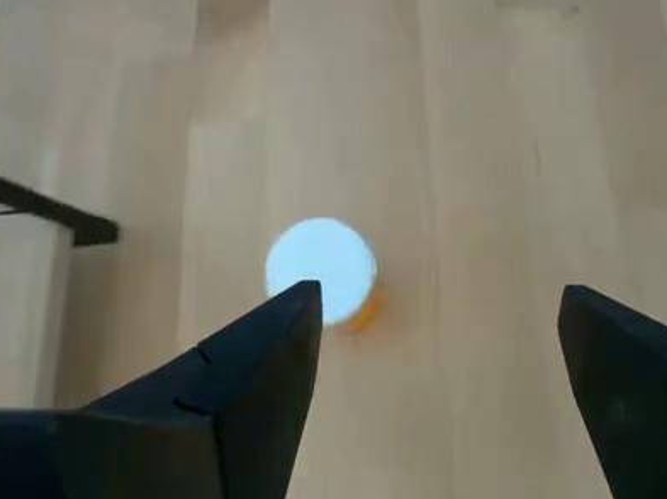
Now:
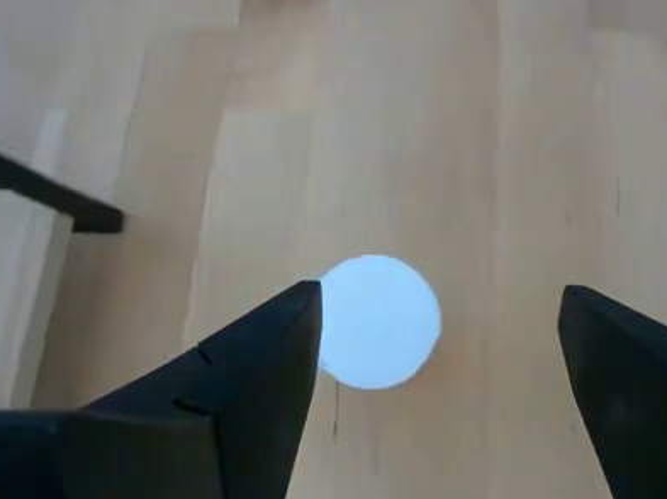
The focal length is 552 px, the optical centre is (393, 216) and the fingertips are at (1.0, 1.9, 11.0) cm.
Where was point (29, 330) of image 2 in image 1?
[45, 329]
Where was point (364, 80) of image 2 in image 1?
[306, 82]
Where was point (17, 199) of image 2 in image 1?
[25, 220]
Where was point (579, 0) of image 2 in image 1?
out of view
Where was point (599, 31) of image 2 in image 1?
[506, 11]
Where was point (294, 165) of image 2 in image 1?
[255, 165]
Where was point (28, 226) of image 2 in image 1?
[36, 241]
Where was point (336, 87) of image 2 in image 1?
[283, 91]
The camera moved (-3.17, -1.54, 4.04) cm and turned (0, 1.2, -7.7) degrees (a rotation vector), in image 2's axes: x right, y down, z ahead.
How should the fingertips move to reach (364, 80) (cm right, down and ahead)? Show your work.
Same point in image 1: (306, 82)
Lens distortion: small
Corrected for the turn = (306, 82) rotated by (0, -1.2, 7.7) degrees = (313, 70)
Shift in x = 313 − 364 = -51 px
Pixels from centre = 313 − 393 = -80 px
Depth = (focal length × move right − pixels from centre × move ahead) / shift = (552 × (-3.17) − (-80) × 4.04) / (-51) = (-1749.84 − (-323.2)) / (-51) = -1426.64 / (-51) = 28.0 cm
Right of the camera = (x − centre x) × depth / focal length = (364 − 393) × 28.0 / 552 = -1.5 cm
Down from the camera = (y − centre y) × depth / focal length = (80 − 216) × 28.0 / 552 = -6.9 cm
From the fingertips = (right, down, depth) − fingertips = (-1.5, -6.9, 28.0) − (1.0, 1.9, 11.0) = (-2.5, -8.8, 17.0) cm
Would closing now pinch that exact spot? no
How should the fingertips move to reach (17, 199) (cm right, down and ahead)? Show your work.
Same point in image 1: (25, 220)
Lens distortion: small
Corrected for the turn = (25, 220) rotated by (0, -1.2, 7.7) degrees = (11, 169)
Shift in y = 169 − 199 = -30 px
Pixels from centre = 169 − 216 = -47 px
Depth = (focal length × move down − pixels from centre × move ahead) / shift = (552 × (-1.54) − (-47) × 4.04) / (-30) = (-850.08 − (-189.88)) / (-30) = -660.2 / (-30) = 22.0 cm
Right of the camera ≈ -15.2 cm
Down from the camera ≈ -0.7 cm
From the fingertips = (right, down, depth) − fingertips = (-15.2, -0.7, 22.0) − (1.0, 1.9, 11.0) = (-16.2, -2.6, 11.0) cm
Would closing now pinch that exact spot? no
